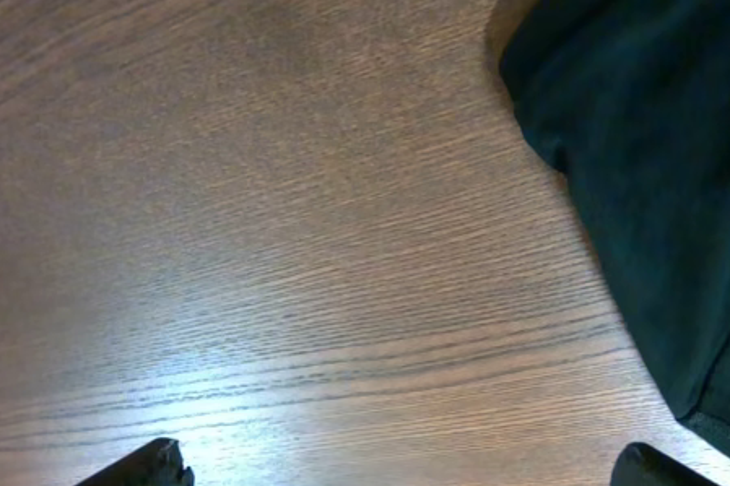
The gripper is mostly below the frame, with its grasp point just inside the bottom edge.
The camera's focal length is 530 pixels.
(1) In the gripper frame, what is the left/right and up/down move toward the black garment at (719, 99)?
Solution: 0.095 m to the right and 0.054 m up, roughly.
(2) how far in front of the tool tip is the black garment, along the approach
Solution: I'd say 0.093 m.
